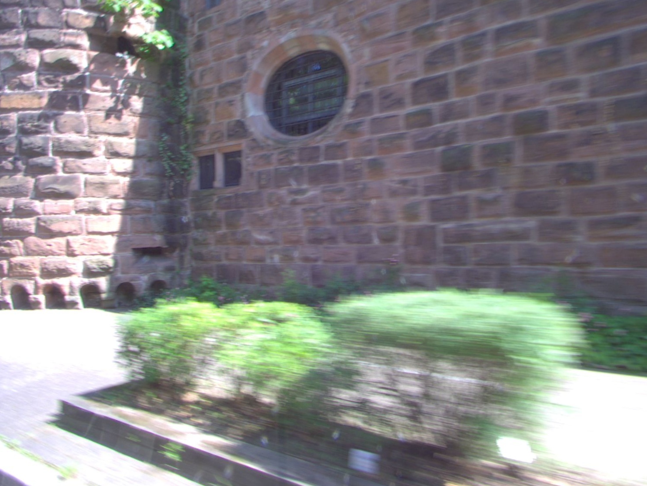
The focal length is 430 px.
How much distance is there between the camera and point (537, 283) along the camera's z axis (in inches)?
245

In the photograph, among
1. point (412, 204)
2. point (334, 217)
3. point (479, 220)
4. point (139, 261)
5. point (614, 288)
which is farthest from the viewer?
point (139, 261)

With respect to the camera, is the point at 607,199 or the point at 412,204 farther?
the point at 412,204

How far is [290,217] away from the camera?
29.6 feet

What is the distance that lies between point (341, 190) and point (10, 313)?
725 centimetres

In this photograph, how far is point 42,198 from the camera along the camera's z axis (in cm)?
948

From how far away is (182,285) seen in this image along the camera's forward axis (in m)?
10.6

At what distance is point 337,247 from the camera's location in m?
8.43

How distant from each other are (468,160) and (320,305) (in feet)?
11.3

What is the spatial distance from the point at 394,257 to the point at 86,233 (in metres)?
6.80

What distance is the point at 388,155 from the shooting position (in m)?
7.84

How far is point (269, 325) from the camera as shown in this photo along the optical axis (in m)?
7.60

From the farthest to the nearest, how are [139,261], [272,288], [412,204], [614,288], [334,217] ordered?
[139,261] > [272,288] > [334,217] > [412,204] > [614,288]

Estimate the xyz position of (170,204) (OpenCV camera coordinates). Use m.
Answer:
(-3.62, -0.86, 10.31)

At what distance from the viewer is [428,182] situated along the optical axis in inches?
290

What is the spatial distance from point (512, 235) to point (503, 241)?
0.17 meters

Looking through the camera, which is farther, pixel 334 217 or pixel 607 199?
pixel 334 217

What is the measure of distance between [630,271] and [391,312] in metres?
3.37

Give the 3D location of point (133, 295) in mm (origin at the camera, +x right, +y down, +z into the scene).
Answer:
(-4532, 1202, 10374)

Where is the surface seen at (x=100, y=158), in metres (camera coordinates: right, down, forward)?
(-4.94, -1.79, 9.72)

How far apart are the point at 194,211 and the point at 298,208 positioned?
3.20m

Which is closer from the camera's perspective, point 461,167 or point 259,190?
point 461,167

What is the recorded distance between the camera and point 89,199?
961cm
